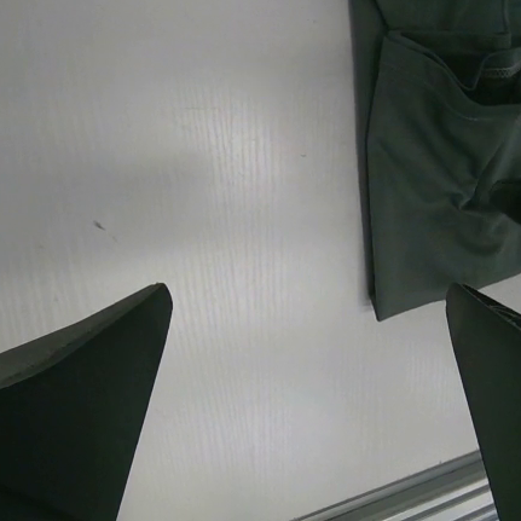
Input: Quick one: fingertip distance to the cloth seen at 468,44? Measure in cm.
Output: around 26.2 centimeters
